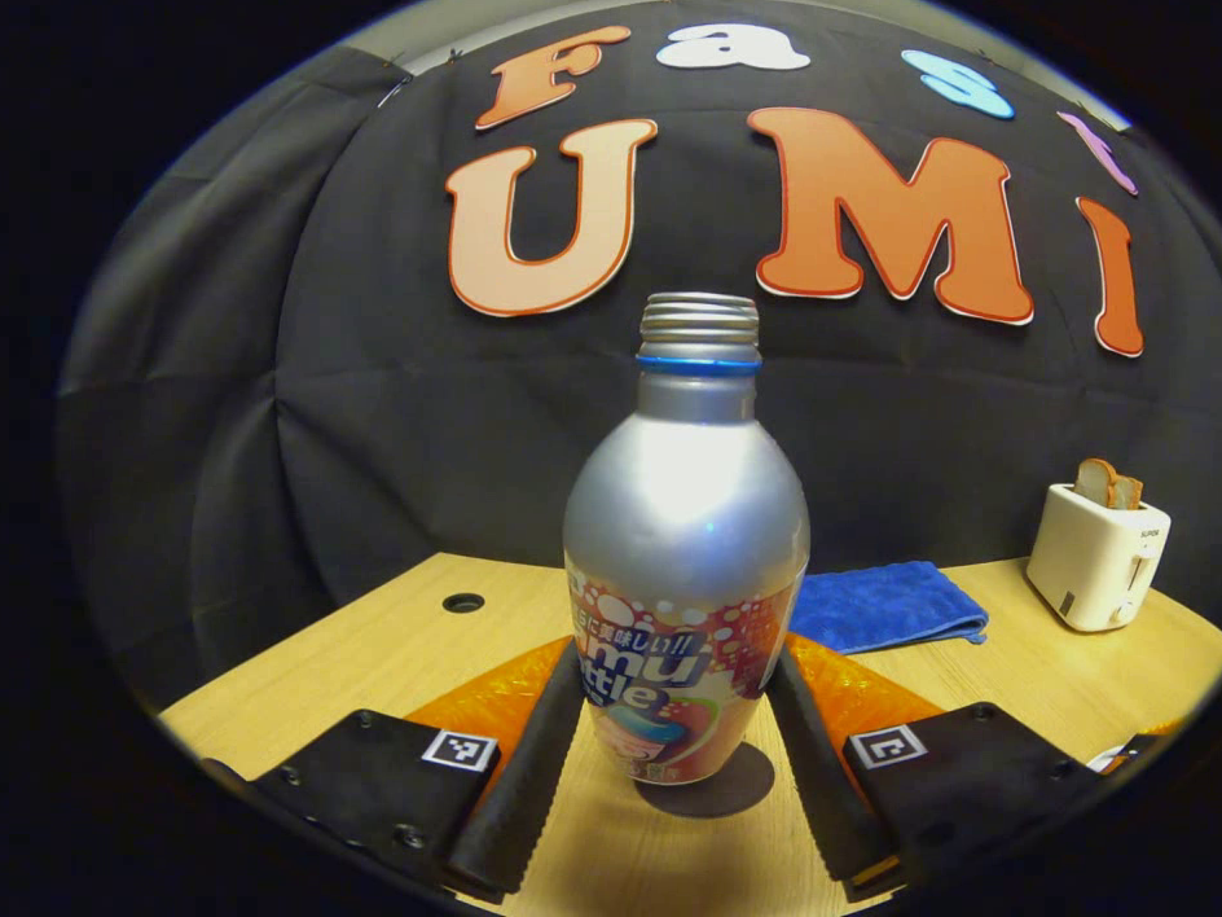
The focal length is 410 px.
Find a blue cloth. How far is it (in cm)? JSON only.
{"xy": [864, 610], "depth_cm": 37.4}
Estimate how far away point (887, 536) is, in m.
0.46
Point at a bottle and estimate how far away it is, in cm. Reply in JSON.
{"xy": [686, 520], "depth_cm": 8.1}
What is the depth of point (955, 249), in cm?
34.6
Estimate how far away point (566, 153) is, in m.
0.36
